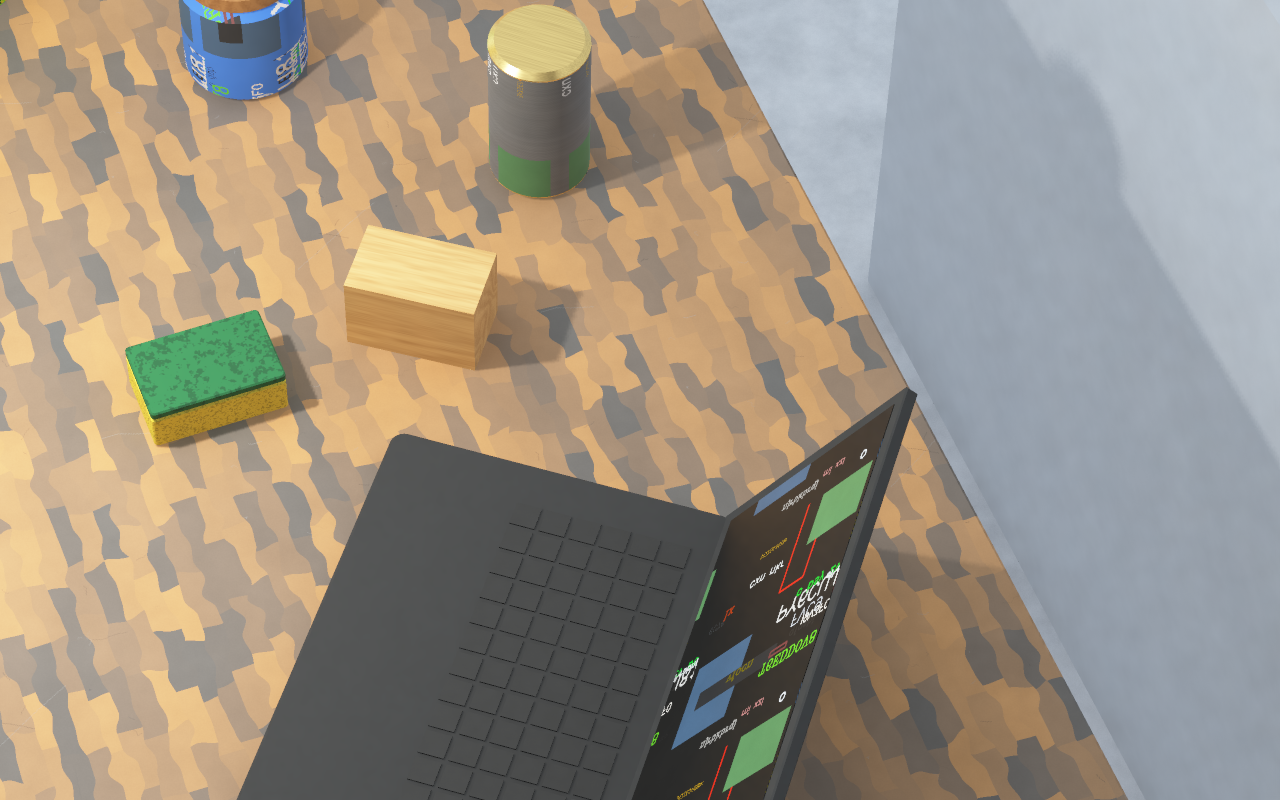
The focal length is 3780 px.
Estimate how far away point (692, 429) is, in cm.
236.2
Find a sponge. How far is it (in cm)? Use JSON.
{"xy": [206, 377], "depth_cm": 233.6}
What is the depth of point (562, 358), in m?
2.393
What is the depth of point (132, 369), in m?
2.340
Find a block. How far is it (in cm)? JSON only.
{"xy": [421, 297], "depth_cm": 234.8}
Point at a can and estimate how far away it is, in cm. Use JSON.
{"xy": [539, 100], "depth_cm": 239.0}
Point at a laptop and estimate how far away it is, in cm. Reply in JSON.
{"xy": [574, 633], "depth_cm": 225.3}
